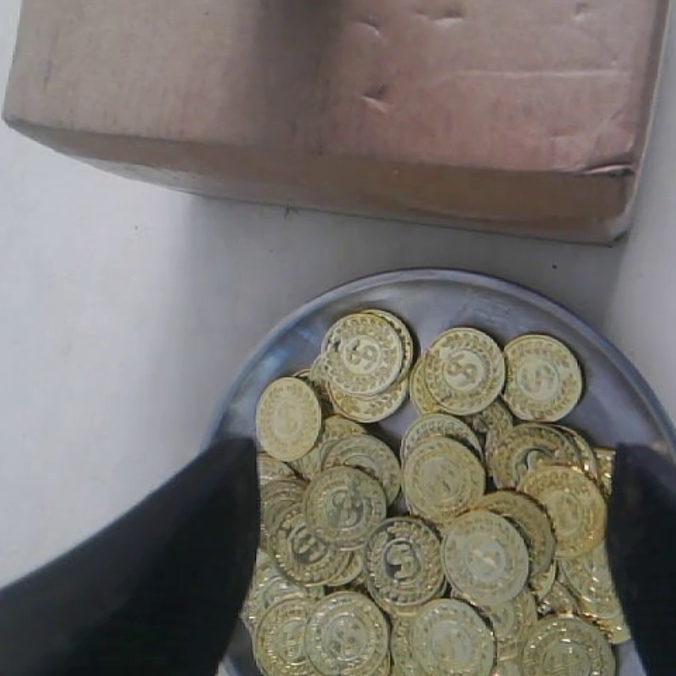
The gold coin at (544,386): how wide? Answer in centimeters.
about 2.9 cm

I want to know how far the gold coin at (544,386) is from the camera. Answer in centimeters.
about 26.3 cm

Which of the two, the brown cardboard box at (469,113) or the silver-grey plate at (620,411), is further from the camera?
the silver-grey plate

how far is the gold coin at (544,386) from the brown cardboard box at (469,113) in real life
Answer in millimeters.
about 122 mm

